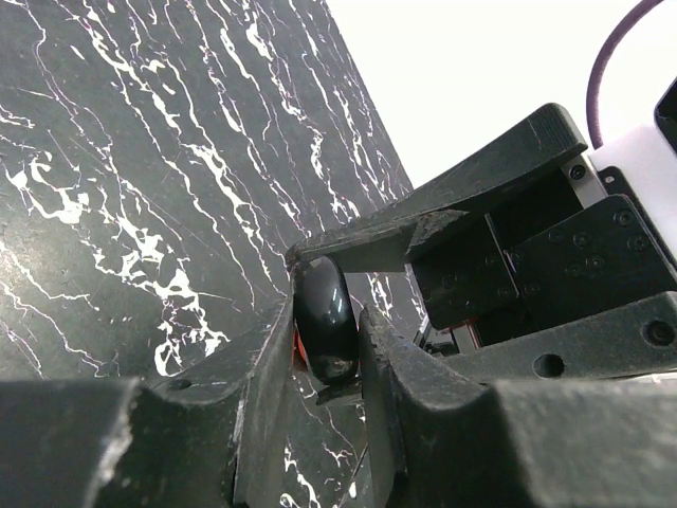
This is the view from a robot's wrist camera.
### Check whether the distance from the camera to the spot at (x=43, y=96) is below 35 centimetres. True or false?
true

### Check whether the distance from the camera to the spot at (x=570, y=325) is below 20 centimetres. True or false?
true

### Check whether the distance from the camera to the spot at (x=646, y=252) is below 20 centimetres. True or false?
true

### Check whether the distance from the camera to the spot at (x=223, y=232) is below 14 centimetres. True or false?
false

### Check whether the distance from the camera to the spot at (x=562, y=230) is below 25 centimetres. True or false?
true

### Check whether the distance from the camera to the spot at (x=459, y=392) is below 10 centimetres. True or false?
true

